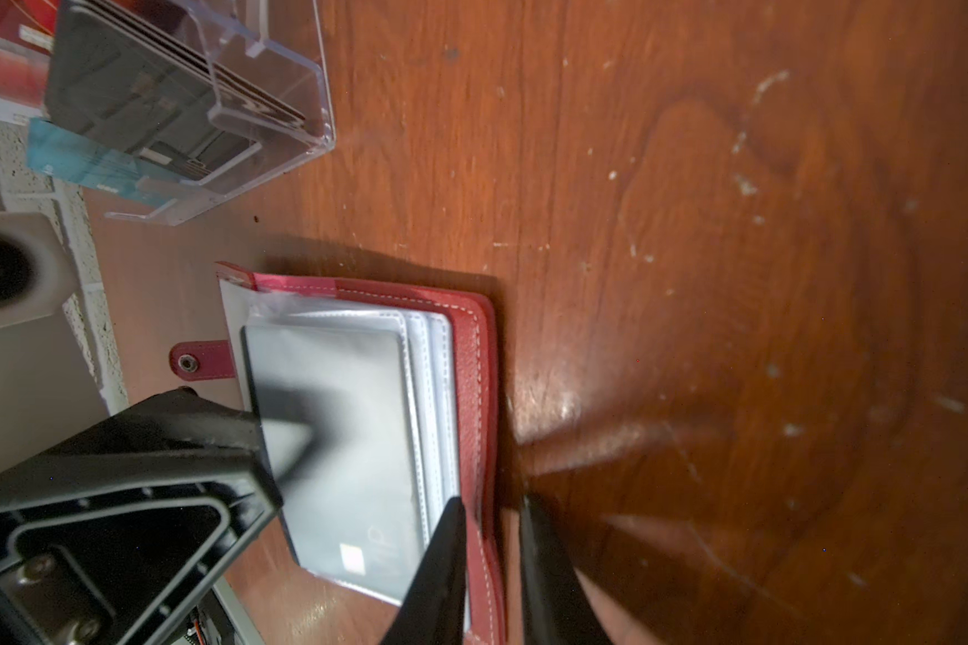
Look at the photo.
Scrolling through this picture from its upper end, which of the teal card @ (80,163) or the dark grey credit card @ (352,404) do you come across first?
the teal card
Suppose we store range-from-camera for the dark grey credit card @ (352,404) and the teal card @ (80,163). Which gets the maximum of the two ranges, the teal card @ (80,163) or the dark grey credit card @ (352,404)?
the teal card
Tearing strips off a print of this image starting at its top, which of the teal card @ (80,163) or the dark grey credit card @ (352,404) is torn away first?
the teal card
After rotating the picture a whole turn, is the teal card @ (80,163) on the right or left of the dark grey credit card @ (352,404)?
left
